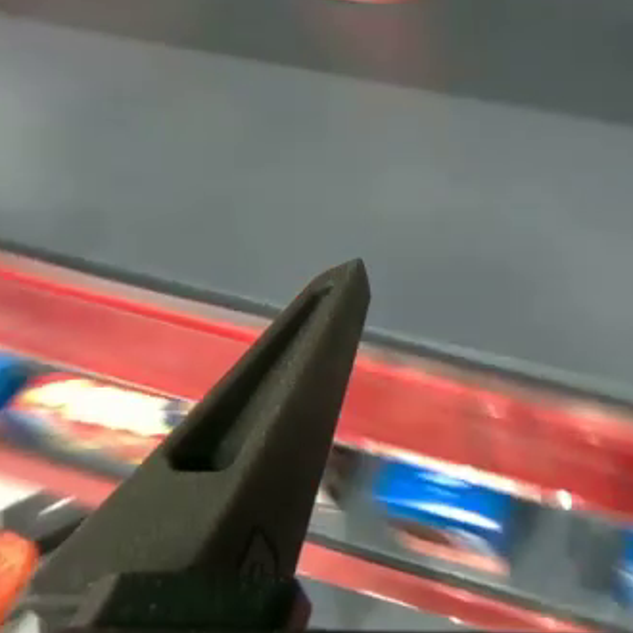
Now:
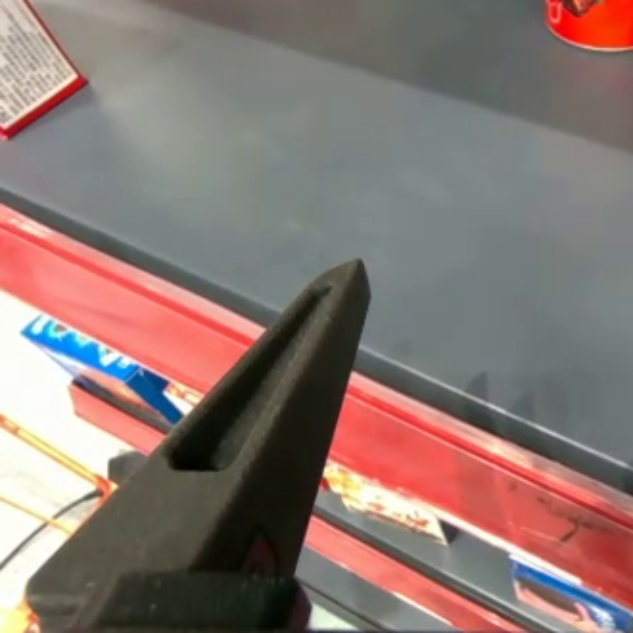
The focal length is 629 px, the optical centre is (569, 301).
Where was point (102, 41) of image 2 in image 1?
out of view
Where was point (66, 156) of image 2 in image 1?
out of view
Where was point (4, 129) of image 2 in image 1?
out of view
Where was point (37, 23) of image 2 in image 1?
out of view
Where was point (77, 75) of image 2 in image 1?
out of view
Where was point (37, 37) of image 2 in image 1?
out of view
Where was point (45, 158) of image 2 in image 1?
out of view
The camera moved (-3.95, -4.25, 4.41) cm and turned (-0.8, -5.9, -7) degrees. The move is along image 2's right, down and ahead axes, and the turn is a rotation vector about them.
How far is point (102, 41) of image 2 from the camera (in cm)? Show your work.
Same point in image 1: out of view, so can't triangulate
Depth ~ 35.0 cm
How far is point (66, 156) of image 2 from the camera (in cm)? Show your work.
Same point in image 1: out of view, so can't triangulate
Depth ~ 29.4 cm
